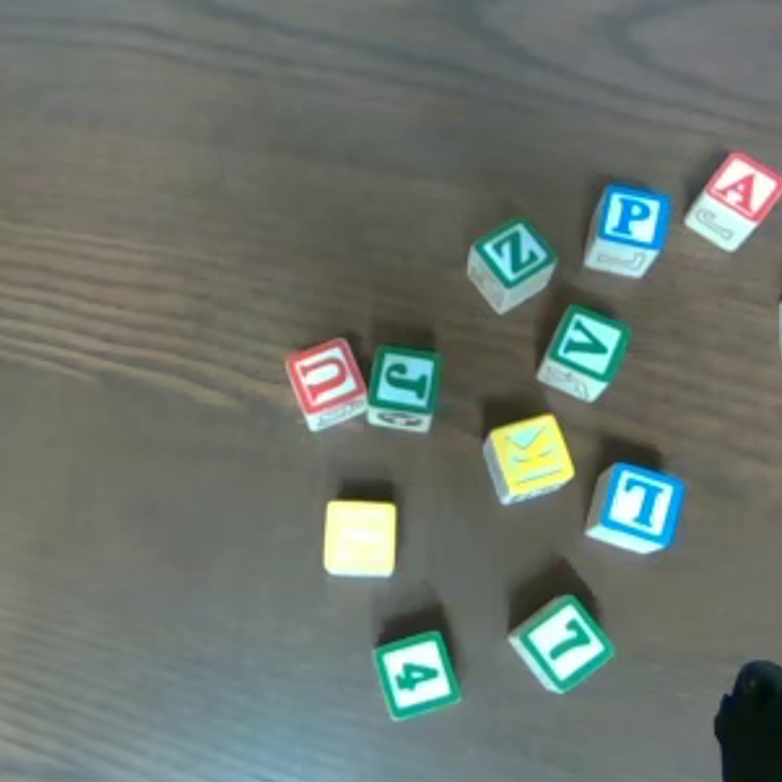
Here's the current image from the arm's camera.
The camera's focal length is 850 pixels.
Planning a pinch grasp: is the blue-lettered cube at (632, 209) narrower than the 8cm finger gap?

Yes.

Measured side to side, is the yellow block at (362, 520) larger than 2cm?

Yes.

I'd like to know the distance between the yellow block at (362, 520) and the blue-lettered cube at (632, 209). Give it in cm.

About 19.6cm.

